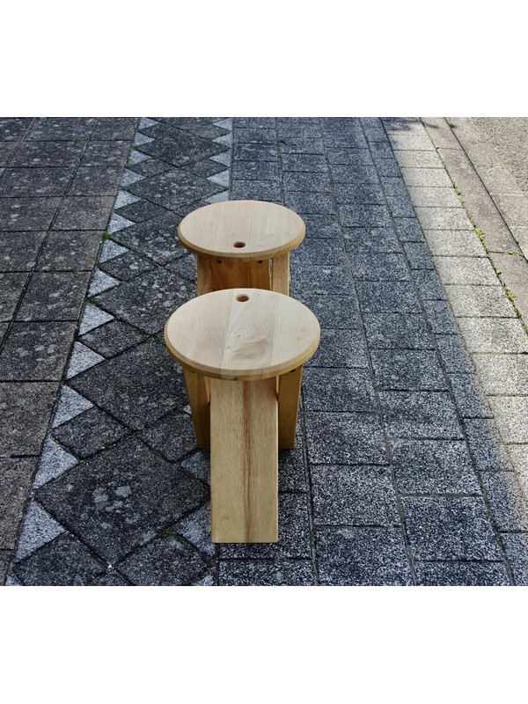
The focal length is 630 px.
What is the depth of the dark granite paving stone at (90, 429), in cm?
315.3
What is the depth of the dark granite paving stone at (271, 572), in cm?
259.4
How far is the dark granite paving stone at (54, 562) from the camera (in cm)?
261.4
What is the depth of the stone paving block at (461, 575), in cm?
258.0
